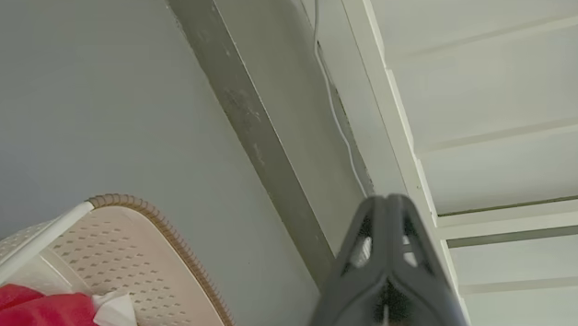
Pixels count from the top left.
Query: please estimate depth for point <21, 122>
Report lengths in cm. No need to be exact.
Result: around 52 cm
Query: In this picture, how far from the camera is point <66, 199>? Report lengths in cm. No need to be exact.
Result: around 54 cm
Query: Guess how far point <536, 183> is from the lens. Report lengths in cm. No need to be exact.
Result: around 98 cm
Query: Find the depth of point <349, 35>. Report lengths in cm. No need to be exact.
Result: around 103 cm
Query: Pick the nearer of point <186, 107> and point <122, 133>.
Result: point <122, 133>
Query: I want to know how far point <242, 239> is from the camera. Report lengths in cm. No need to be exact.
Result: around 79 cm
